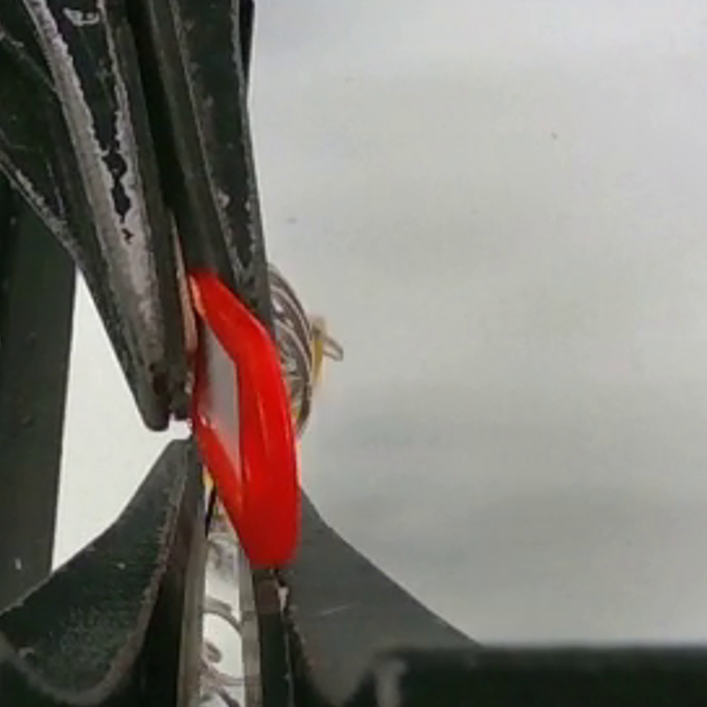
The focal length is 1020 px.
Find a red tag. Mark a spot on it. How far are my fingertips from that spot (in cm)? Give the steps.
Where the fingertips would meet: at (221, 461), depth: about 14.9 cm
Red tag: at (245, 411), depth: about 9.4 cm
Ahead = object depth - fingertip depth = 9.4 - 14.9 = -5.5 cm
Right of the fingertips: about 0.3 cm
Down from the fingertips: about -1.1 cm
Distance = sqrt(ahead^2 + right^2 + down^2) = sqrt((-5.5)^2 + 0.3^2 + (-1.1)^2) = 5.6 cm
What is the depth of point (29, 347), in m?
0.439
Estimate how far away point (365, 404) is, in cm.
40.5
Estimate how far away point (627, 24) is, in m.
0.483
